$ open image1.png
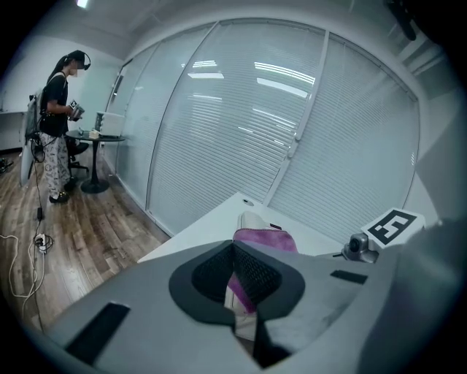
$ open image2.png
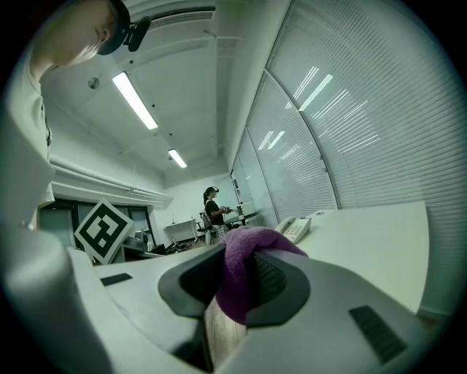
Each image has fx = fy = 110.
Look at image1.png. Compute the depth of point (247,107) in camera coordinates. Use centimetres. Point (247,107) sits about 60.8 cm away.
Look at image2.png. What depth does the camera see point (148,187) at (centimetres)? It's 342.1 cm away.
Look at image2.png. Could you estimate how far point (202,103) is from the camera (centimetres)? About 223.5 cm from the camera.
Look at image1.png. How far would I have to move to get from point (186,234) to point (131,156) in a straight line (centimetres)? About 155.0 cm apart.
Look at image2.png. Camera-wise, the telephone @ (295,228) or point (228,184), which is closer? Going with the telephone @ (295,228).
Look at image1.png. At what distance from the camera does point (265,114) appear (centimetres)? 58.4 cm.
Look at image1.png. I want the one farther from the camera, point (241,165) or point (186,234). That's point (241,165).
